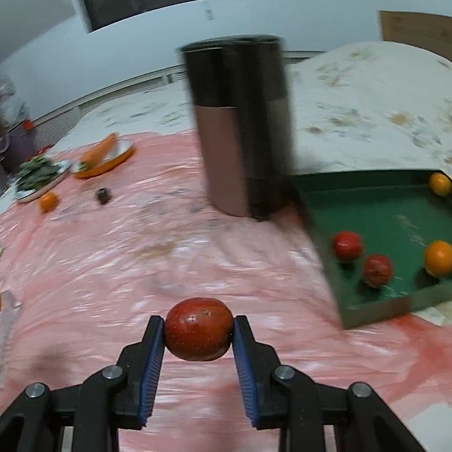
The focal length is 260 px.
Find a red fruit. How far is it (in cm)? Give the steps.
Position in the image: (199, 325)
Opposite edges: (164, 328), (231, 330)
Size in the image = √((231 - 164)² + (330 - 328)²) = 67 px
True size ≈ 2.9 cm
Depth = focal length × true size / size in the image = 260 × 2.9 / 67 = 11.3 cm
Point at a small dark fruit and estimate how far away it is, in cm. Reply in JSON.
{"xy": [102, 195], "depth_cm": 43.7}
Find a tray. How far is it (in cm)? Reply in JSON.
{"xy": [392, 208], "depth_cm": 28.6}
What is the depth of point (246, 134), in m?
0.226
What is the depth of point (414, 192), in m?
0.298
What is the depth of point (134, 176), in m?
0.484
